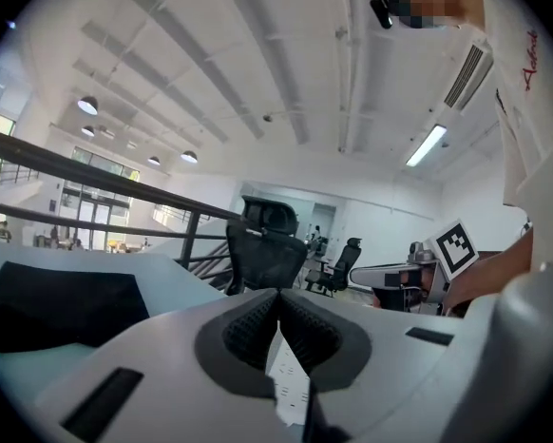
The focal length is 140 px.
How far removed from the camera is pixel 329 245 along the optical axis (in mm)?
4614

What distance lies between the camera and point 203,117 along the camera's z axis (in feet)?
11.776

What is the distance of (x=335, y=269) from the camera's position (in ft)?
6.398

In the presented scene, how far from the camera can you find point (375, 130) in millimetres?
2437

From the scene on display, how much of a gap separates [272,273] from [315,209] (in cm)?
479.1

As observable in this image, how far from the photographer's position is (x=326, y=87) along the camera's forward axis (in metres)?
1.978

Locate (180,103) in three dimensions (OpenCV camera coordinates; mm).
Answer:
(-2655, -3242, 2783)

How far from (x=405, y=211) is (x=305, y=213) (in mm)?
3161

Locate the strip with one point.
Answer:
[288, 381]

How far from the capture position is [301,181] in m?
3.859

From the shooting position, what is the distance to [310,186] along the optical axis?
3.759 meters

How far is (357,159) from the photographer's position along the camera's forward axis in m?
3.374

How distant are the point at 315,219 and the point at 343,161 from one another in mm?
2326

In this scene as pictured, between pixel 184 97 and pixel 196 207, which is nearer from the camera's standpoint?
pixel 196 207

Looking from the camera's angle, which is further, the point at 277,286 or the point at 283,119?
the point at 283,119

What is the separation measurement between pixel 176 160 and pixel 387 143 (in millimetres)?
8155

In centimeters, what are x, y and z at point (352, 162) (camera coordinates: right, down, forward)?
(205.7, -159.1, 341.4)

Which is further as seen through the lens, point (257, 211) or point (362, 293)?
point (362, 293)
